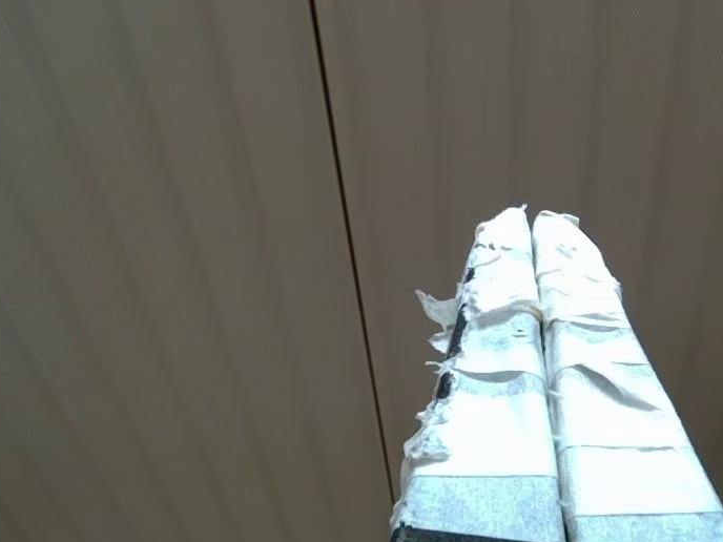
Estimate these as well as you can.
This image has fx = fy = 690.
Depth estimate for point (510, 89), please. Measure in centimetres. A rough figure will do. About 37 centimetres from the camera.
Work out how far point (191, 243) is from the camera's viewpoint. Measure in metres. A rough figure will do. 0.44 metres.
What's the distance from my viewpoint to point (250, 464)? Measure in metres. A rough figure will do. Looks like 0.57 metres.
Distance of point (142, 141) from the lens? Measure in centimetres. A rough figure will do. Roughly 40 centimetres.
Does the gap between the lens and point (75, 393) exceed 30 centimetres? Yep.
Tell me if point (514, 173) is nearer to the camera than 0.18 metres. Nope.
